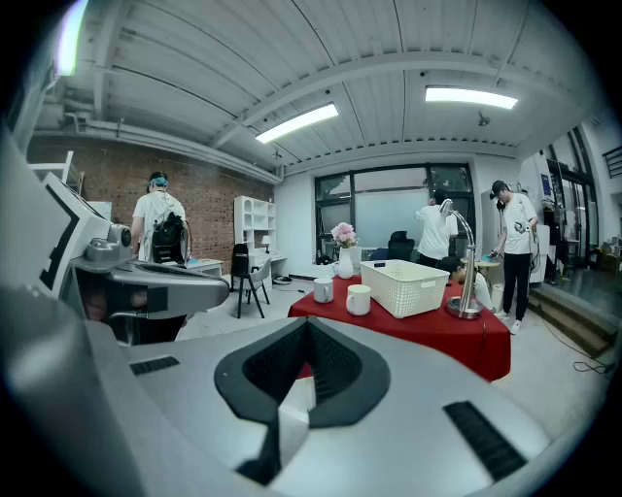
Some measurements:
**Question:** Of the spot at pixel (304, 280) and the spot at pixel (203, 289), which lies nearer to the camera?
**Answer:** the spot at pixel (203, 289)

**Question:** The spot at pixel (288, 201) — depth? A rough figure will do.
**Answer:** 3.6 m

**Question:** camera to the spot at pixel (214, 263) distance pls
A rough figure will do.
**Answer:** 2.0 m

